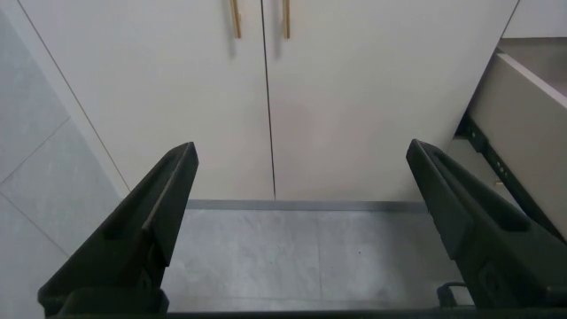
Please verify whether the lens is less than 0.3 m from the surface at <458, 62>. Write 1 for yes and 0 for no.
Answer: 0
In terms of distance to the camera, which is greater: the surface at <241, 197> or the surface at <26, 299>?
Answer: the surface at <241, 197>
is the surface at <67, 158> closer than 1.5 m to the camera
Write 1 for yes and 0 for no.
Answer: 1
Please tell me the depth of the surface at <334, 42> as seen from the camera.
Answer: 0.510 m
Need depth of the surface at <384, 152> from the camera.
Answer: 0.689 m
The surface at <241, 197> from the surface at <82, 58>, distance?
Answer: 0.482 m
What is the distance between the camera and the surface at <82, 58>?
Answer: 0.533 m
